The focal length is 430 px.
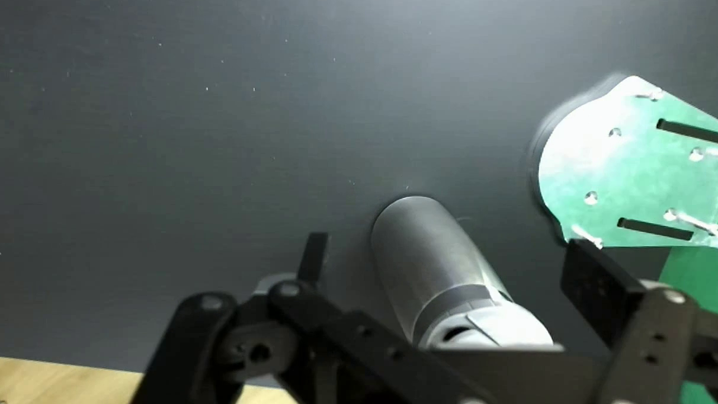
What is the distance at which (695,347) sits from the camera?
0.11 m

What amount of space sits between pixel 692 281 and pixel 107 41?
73.6 cm

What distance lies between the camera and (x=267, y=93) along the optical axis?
43.5cm

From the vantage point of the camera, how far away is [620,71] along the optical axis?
45.6 cm

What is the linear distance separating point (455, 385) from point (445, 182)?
414 millimetres

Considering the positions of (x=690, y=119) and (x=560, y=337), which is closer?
(x=690, y=119)

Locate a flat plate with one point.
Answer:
(637,176)

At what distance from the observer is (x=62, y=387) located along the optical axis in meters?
1.36

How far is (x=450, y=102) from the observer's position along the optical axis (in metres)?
0.45

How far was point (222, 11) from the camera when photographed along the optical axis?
1.345 feet

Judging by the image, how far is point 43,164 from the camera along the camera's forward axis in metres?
0.44

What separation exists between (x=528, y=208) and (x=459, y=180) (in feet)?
0.29

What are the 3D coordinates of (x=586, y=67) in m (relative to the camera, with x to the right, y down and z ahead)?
(0.239, -0.141, 0.452)

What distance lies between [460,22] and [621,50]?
176 millimetres

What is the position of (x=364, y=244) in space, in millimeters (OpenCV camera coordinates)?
(6, 48, 489)

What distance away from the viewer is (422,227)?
0.38 meters

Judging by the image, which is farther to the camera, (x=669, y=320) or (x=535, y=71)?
(x=535, y=71)

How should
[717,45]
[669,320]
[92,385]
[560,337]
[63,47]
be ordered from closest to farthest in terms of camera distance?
1. [669,320]
2. [63,47]
3. [717,45]
4. [560,337]
5. [92,385]
